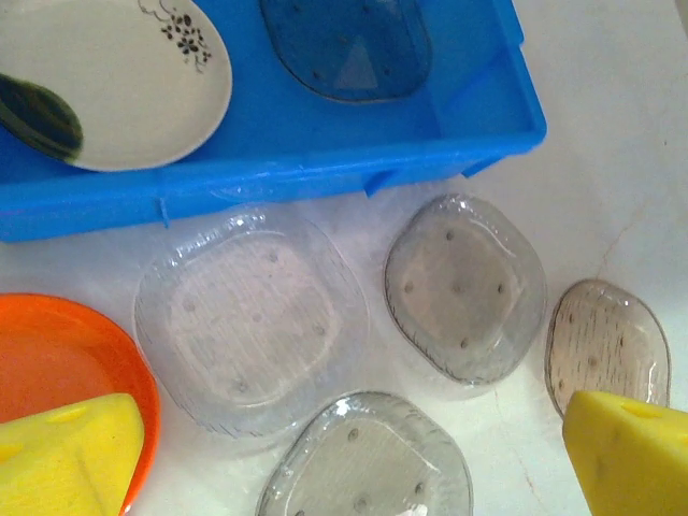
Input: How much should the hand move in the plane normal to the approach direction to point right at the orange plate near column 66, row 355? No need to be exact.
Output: 17 cm left, 9 cm down.
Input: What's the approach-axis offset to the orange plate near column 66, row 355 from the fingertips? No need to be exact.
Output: 13 cm.
